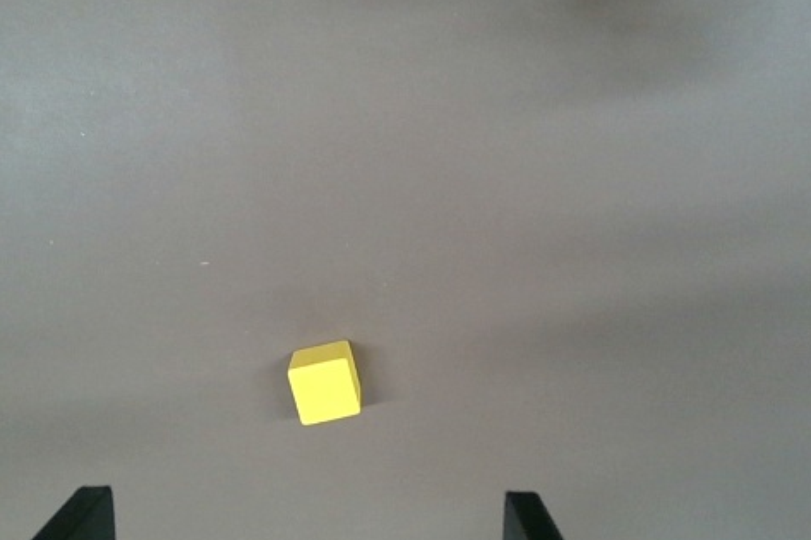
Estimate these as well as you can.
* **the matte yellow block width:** 5.5 centimetres.
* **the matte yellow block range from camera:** 52.7 centimetres.
